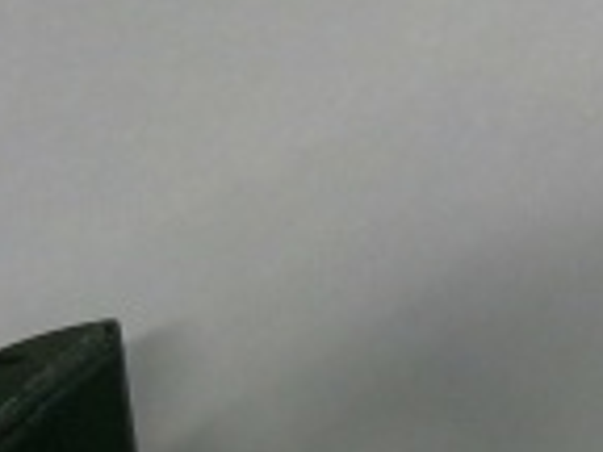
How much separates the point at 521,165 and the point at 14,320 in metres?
0.070

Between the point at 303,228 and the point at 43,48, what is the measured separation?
0.053 metres

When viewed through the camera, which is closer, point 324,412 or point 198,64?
point 324,412

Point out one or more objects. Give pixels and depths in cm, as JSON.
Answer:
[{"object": "bare white mat", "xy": [492, 106], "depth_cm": 13.0}]

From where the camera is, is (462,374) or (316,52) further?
(316,52)

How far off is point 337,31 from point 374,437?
64 millimetres

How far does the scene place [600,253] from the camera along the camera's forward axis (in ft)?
0.378

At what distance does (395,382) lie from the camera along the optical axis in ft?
0.370

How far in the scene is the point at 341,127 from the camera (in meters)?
0.133

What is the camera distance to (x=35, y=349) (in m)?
0.087

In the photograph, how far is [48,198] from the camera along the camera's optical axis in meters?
0.137

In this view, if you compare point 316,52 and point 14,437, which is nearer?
point 14,437

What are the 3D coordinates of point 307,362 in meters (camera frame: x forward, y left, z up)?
(0.117, -0.001, -0.017)

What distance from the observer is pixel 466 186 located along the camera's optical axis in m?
0.124

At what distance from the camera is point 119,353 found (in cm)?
9.0

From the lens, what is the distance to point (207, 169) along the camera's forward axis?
13.4 cm

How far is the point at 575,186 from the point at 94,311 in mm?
66

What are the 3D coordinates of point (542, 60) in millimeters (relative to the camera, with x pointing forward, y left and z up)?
(132, -35, 25)
